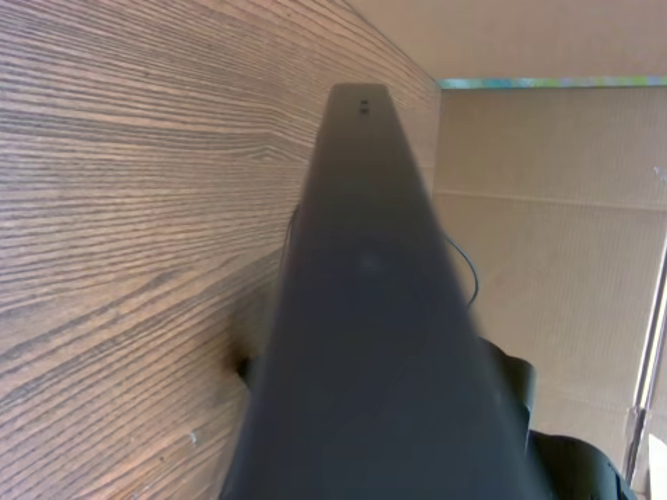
From where this photo was taken, how far away is the spot at [391, 75]?
655 mm

distance from the spot at [569, 27] to the spot at [421, 27]?
180 mm

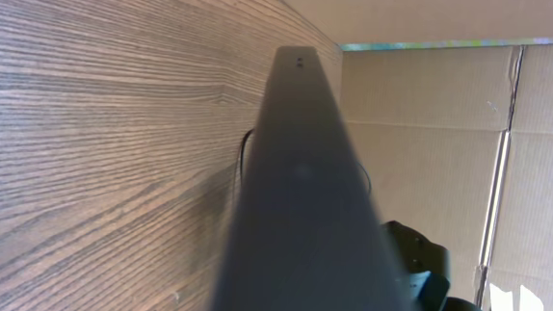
From where this photo was taken, how far away is the spot at [240, 145]?
448 mm

distance from the spot at [235, 77] to the spot at [240, 145]?
95 mm

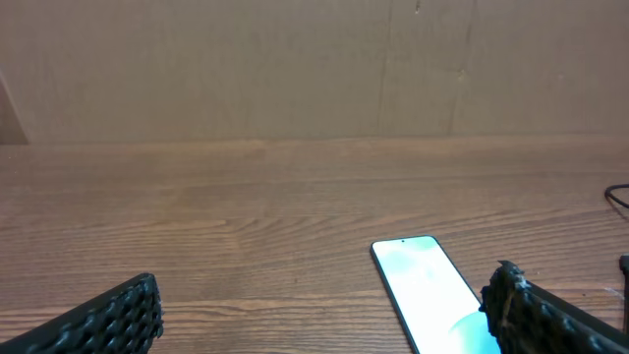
From where this photo was taken, how far away is the spot at [307, 315]?
279 mm

distance from the spot at [302, 88] to the spot at [540, 147]?
446 mm

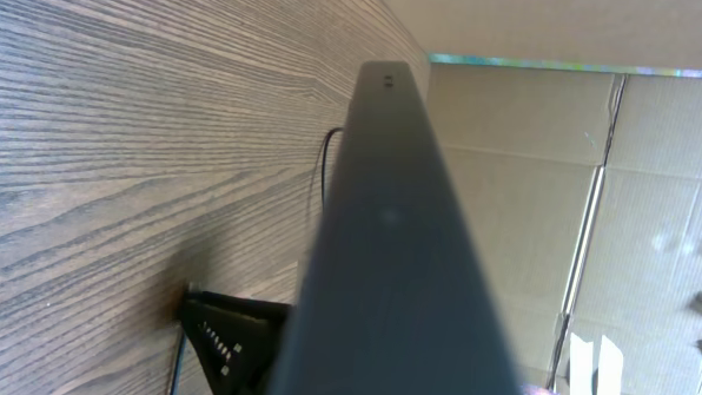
From where this photo was taken, how far away is the spot at [138, 265]?
260 mm

distance from the spot at [670, 373] to the spot at [256, 144]?
1122 mm

